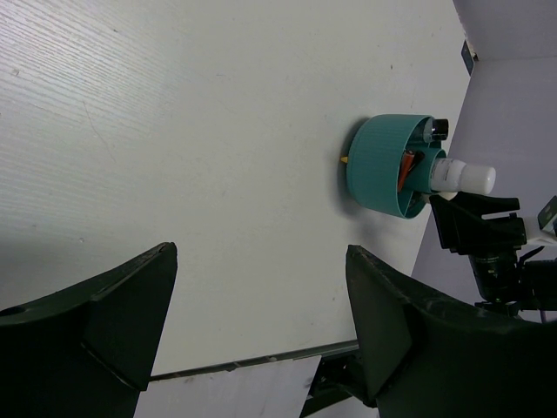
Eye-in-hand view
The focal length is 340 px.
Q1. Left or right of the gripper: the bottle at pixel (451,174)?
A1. right

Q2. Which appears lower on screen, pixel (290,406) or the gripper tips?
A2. pixel (290,406)

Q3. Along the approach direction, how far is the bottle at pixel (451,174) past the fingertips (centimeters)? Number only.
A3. 24

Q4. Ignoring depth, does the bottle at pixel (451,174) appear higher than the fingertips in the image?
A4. yes

